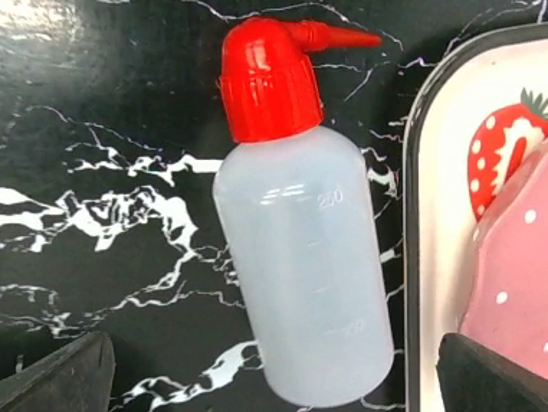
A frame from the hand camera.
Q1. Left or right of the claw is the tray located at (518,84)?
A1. right

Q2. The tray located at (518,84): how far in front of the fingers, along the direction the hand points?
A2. 14.4 centimeters

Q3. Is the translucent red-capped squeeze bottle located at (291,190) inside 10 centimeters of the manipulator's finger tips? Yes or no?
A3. yes

